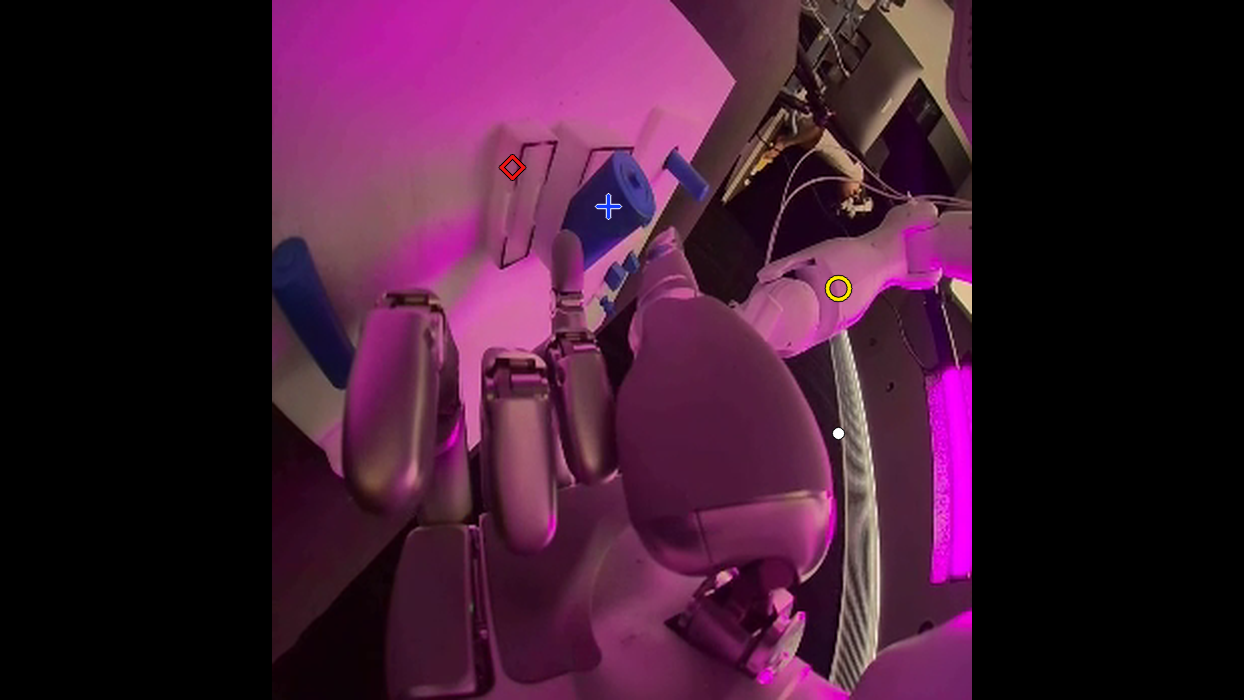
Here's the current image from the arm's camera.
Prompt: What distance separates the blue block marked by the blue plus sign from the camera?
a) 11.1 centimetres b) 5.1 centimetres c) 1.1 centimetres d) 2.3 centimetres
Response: a)

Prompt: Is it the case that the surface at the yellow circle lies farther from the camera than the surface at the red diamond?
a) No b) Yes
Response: b)

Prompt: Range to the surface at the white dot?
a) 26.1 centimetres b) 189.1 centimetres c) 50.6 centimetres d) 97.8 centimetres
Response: b)

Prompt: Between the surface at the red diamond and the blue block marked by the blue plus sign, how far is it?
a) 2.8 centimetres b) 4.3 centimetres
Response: b)

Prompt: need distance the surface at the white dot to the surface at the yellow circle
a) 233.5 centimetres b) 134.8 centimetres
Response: a)

